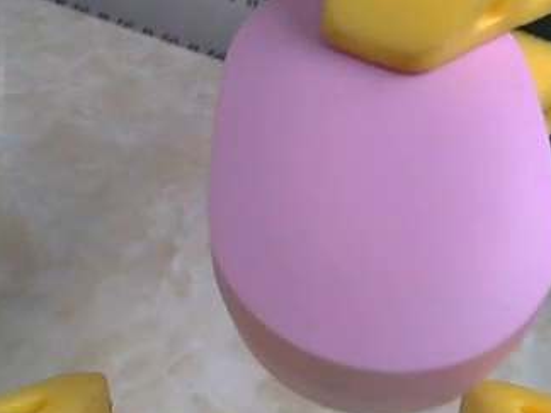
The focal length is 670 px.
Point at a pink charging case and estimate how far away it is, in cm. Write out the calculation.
Pixel: (385, 203)
Edge pixels: (342, 410), (409, 75)
Size in the image = √((409 - 342)² + (410 - 75)²) = 342 px
Physical size ≈ 4.0 cm
Depth = focal length · physical size / size in the image = 670 · 4.0 / 342 = 7.8 cm
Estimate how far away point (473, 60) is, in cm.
8.4
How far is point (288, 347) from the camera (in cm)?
6.5
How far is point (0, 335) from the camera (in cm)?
36.3
